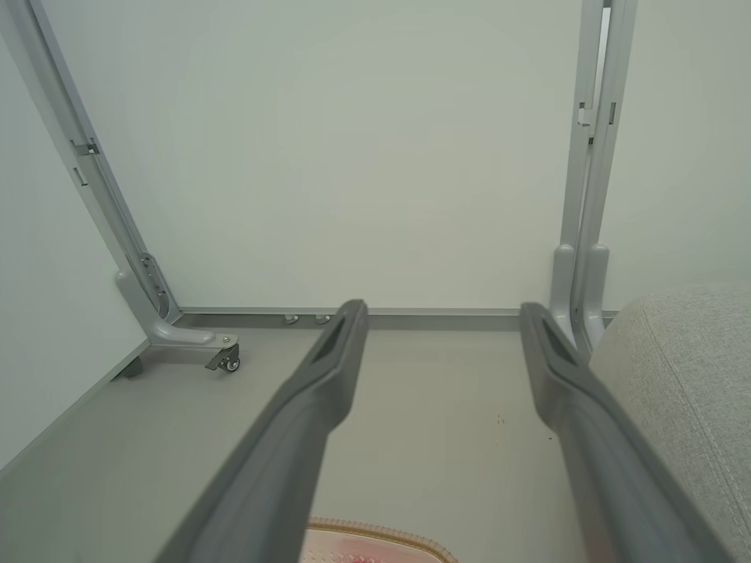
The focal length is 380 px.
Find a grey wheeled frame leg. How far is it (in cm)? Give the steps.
Position in the image: (169, 337)
Endpoints: (124, 299), (238, 366)
Apparent span = √((238 − 124)² + (366 − 299)²) = 132 px
Actual span ≈ 27.5 cm
Depth = focal length × actual span / apparent span = 380 × 27.5 / 132 = 79.2 cm
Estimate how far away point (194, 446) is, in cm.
70.2
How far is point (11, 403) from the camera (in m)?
0.589
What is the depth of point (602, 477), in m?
0.064
